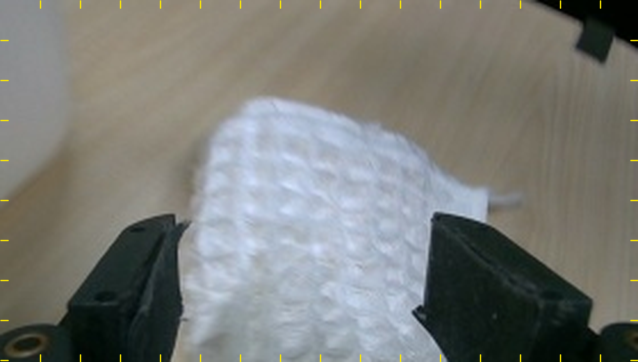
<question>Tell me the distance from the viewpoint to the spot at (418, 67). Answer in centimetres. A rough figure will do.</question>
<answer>That's 28 cm.</answer>
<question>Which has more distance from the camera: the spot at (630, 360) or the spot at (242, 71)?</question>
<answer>The spot at (242, 71).</answer>
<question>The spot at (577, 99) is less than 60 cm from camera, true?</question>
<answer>Yep.</answer>
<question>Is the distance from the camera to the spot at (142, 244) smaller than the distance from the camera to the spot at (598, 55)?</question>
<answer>Yep.</answer>
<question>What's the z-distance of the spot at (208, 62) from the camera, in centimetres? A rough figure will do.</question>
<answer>24 cm or so.</answer>
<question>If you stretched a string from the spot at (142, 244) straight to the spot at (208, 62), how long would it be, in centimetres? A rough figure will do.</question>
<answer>It comes to 17 cm.</answer>
